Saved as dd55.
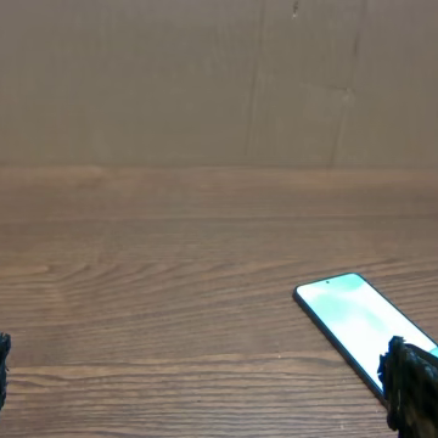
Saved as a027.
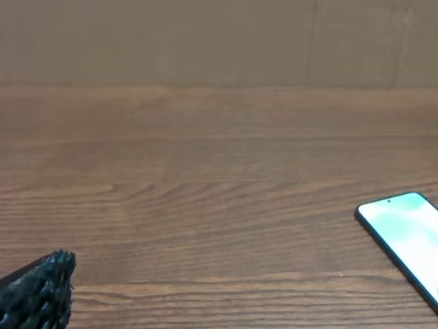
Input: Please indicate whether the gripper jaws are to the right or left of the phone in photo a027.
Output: left
